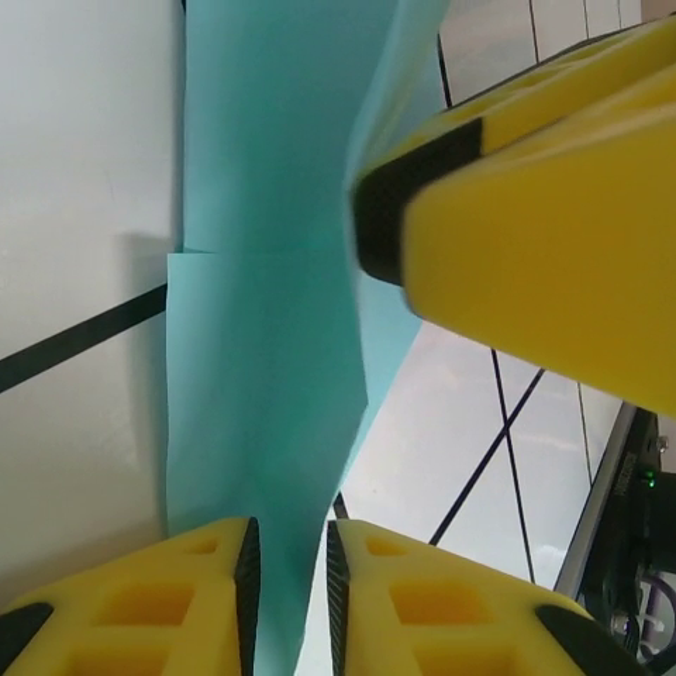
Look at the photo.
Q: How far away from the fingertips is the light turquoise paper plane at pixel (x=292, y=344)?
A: That's about 3.4 cm.
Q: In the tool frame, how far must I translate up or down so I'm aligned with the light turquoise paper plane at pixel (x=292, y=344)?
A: It's 2.7 cm up.
